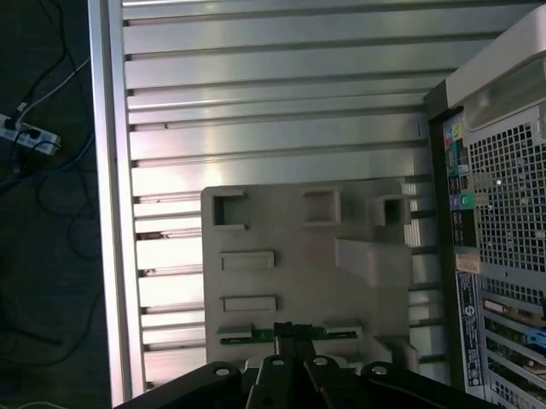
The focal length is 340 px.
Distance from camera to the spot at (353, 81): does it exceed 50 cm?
no
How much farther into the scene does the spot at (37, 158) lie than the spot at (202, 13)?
roughly 78.9 cm
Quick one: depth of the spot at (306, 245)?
roughly 35.9 cm
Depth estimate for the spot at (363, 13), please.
roughly 37.8 cm
